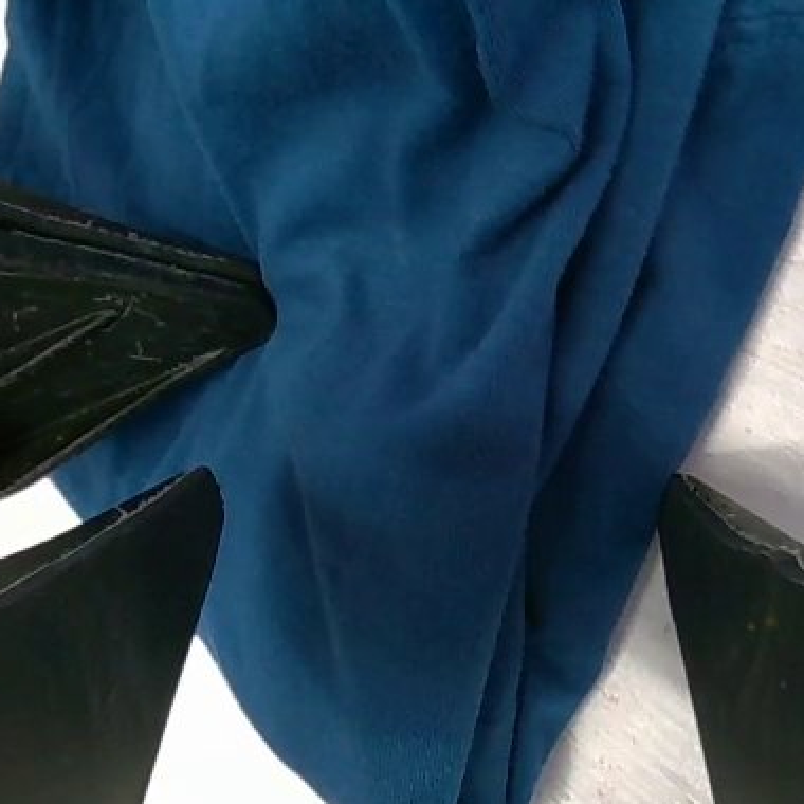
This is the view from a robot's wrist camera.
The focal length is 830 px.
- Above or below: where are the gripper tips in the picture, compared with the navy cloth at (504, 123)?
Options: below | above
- below
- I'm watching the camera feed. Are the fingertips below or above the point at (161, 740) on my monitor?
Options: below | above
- above
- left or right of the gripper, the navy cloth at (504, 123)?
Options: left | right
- right
